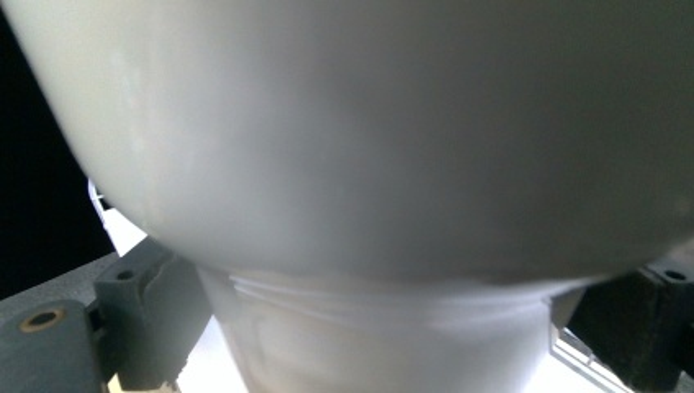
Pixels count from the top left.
In this image, the depth of point x=149, y=351 is roughly 6.8 cm.
